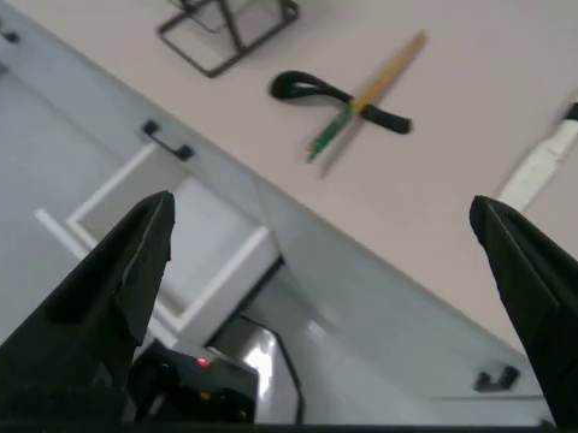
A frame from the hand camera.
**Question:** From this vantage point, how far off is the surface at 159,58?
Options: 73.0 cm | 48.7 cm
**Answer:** 48.7 cm

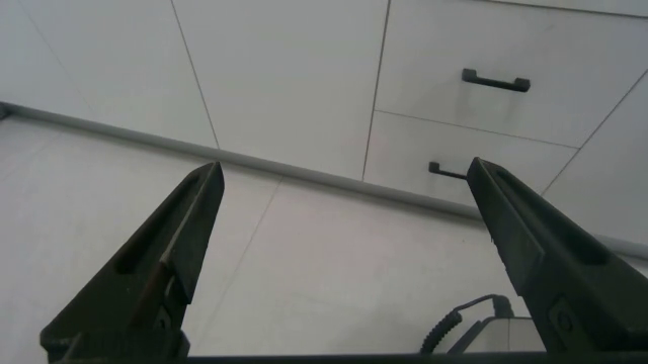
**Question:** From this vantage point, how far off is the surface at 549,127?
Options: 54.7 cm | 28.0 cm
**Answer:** 54.7 cm

